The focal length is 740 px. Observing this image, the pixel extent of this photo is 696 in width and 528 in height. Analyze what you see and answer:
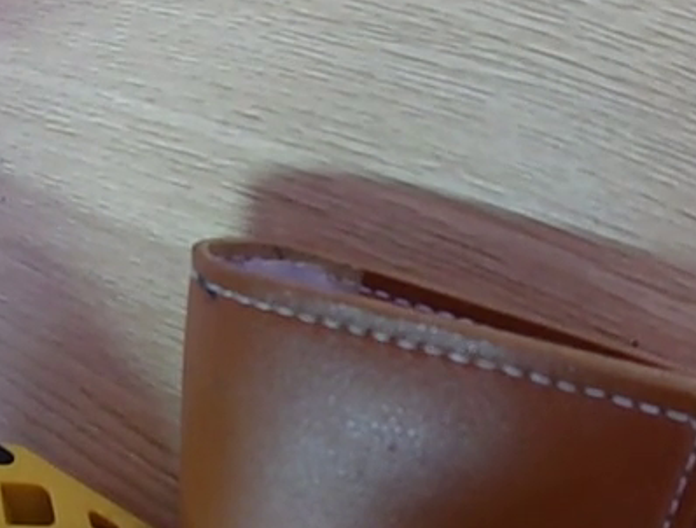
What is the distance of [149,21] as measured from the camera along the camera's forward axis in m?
0.11

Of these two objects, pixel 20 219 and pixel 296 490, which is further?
pixel 20 219

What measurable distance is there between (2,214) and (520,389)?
0.11m

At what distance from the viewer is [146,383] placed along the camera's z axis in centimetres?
12.5

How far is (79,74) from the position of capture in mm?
121

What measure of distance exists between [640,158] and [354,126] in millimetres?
38

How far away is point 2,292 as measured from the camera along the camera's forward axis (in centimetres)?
14.1

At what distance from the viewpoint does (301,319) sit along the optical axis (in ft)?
0.28

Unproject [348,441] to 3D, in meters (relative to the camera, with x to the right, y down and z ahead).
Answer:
(0.000, 0.021, 0.085)

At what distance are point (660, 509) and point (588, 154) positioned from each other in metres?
0.04

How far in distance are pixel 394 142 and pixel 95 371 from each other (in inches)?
2.85

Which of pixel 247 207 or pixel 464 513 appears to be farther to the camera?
pixel 247 207

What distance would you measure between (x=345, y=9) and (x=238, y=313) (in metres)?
0.04

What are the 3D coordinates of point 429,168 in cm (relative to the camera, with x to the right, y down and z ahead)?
(1.0, -1.2, 9.5)

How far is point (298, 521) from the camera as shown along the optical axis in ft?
0.30

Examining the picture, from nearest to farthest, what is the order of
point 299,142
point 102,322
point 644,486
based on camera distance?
1. point 644,486
2. point 299,142
3. point 102,322

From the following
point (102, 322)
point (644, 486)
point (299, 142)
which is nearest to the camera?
point (644, 486)

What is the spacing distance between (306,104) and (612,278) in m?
0.05

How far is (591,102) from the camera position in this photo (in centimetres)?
8.4

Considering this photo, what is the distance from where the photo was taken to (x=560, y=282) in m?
0.09

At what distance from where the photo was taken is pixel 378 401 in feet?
0.27

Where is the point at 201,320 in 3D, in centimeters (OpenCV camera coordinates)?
(-1.9, 0.7, 9.3)
